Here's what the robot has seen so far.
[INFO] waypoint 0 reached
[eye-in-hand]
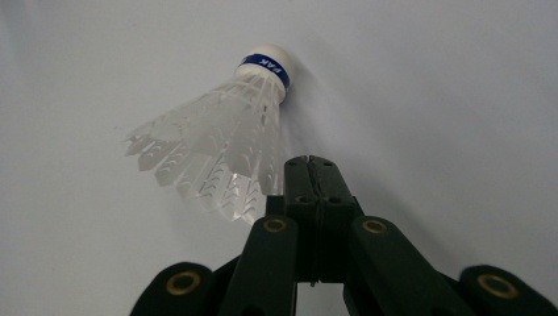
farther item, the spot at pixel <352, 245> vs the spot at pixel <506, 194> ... The spot at pixel <506, 194>.
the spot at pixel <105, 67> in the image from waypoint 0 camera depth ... 18.2 cm.
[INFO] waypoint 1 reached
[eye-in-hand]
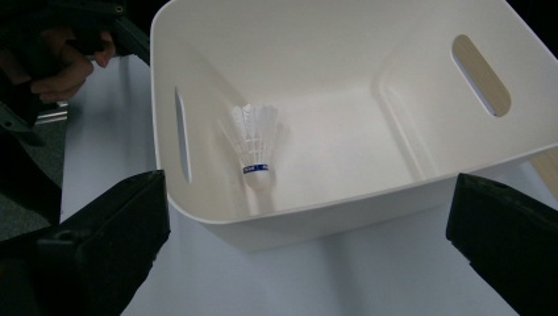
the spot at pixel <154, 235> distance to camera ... 8.0 cm.
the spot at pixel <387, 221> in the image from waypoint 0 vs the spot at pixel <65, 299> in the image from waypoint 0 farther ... The spot at pixel <65, 299> in the image from waypoint 0.
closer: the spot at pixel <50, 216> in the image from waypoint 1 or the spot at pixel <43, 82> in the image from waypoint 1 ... The spot at pixel <43, 82> in the image from waypoint 1.
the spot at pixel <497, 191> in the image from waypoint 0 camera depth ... 11.1 cm.
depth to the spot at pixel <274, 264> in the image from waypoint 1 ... 27.4 cm.
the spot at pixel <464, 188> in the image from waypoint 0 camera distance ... 11.4 cm.
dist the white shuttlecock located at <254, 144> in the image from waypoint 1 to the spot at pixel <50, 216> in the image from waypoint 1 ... 42.6 cm.
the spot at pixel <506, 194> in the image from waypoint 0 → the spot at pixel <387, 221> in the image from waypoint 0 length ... 7.3 cm.
